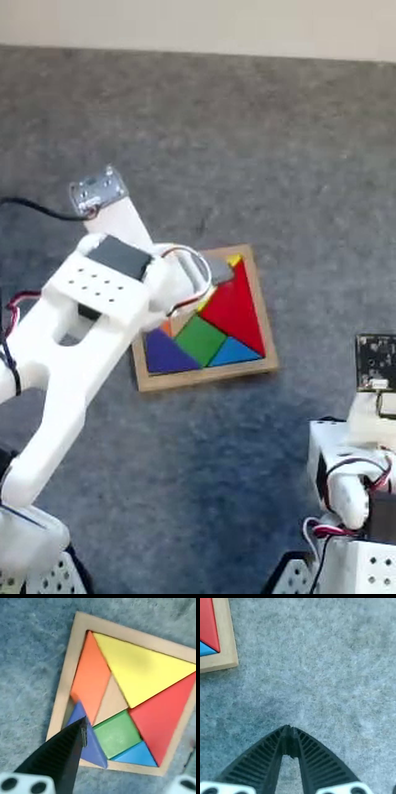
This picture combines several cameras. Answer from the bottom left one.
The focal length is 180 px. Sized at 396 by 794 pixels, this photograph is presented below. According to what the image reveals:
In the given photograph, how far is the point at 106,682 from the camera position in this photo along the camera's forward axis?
149mm

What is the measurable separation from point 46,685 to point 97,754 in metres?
0.07

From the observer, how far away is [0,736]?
15.2 centimetres

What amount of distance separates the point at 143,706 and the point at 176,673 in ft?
0.13

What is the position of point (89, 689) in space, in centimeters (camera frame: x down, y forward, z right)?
(-0.5, 14.8, -0.7)

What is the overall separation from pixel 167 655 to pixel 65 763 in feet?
0.38

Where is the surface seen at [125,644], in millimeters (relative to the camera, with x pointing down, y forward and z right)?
(-40, 144, 21)

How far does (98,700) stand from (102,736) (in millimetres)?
33

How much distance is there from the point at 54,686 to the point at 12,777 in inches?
3.40

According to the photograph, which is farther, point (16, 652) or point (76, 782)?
point (76, 782)

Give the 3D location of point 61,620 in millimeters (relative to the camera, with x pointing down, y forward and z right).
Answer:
(-57, 138, -27)

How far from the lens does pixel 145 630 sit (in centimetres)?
15.3

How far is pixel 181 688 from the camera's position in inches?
6.40

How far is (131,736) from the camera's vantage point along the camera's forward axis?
0.17 metres

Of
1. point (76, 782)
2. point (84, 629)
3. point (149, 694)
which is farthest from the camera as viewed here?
point (76, 782)

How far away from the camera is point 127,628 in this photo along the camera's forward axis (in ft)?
0.46

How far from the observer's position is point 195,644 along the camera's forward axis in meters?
0.16

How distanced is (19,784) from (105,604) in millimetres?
131

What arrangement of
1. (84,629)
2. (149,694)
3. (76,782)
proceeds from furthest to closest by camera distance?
(76,782) > (149,694) > (84,629)

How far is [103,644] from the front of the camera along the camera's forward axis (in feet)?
0.46

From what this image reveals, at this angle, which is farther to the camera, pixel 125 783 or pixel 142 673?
pixel 125 783

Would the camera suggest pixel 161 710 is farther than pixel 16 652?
Yes

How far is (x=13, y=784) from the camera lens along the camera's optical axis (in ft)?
0.24
